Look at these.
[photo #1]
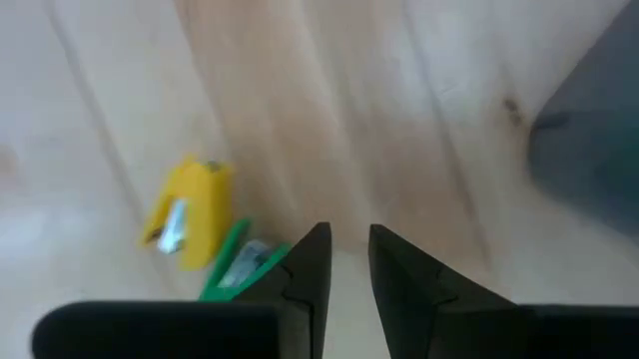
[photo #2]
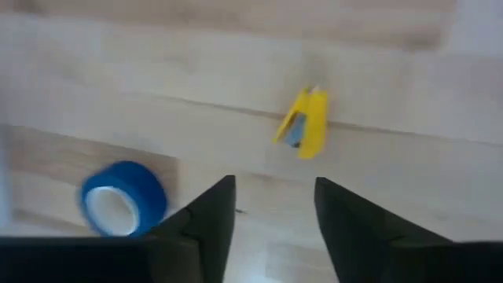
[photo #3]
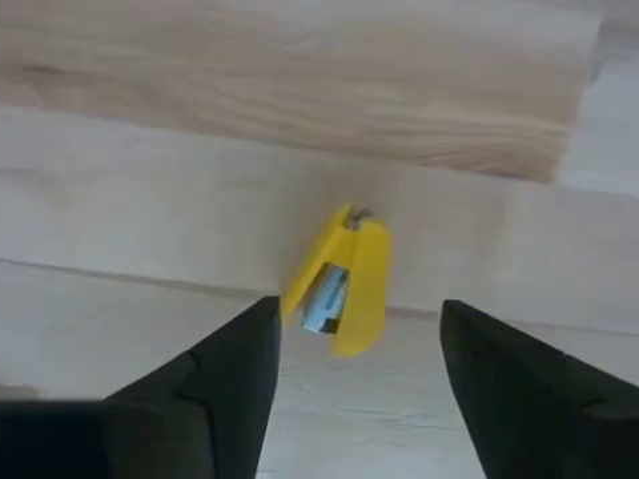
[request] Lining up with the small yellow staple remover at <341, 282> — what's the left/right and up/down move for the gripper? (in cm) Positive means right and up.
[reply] [-0.5, +0.3]
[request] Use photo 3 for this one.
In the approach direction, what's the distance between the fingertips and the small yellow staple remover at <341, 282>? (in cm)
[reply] 1.1
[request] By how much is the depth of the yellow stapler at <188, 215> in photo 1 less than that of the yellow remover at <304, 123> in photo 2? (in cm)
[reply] 4.4
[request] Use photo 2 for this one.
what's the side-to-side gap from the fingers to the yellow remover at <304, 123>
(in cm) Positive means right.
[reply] +2.0
